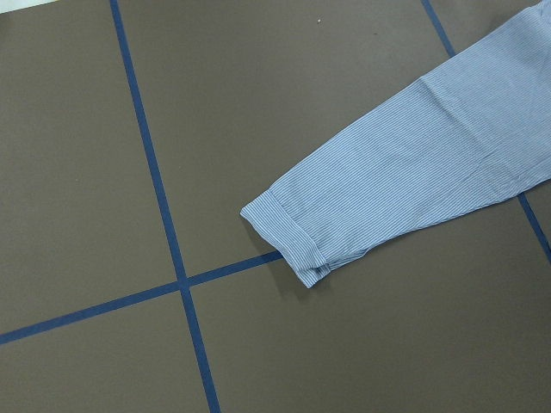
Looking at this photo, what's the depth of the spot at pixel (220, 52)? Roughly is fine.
50 centimeters
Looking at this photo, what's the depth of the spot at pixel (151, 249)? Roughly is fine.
43 centimeters
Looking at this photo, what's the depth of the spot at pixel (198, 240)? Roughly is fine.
44 centimeters
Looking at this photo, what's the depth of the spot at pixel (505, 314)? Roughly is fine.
43 centimeters
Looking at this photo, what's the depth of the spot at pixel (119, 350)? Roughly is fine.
40 centimeters
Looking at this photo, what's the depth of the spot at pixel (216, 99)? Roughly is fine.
48 centimeters
